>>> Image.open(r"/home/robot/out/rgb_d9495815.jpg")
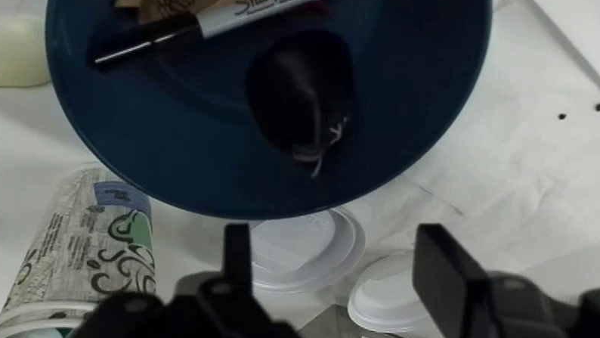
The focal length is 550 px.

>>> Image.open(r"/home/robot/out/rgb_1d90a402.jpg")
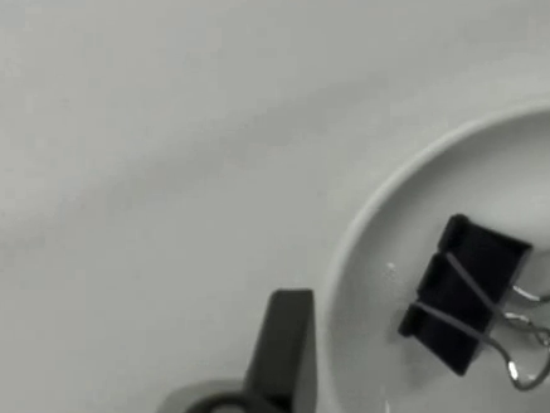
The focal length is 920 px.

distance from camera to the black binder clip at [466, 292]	20.8 cm
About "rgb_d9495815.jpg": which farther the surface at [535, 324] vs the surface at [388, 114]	the surface at [388, 114]
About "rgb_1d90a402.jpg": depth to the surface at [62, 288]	23.1 cm
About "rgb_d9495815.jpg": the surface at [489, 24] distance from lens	21.6 cm
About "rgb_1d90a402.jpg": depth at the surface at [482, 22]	19.9 cm
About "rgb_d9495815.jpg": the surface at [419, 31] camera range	26.2 cm
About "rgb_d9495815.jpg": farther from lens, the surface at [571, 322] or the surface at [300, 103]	the surface at [300, 103]
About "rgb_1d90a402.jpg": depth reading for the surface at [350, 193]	21.6 cm
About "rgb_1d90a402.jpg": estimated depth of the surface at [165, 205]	22.0 cm
